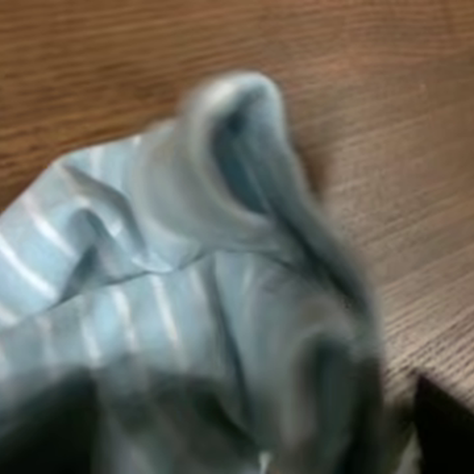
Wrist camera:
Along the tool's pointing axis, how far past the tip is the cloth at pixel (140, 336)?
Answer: Roughly 0.031 meters
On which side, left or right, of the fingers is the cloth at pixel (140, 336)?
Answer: Left
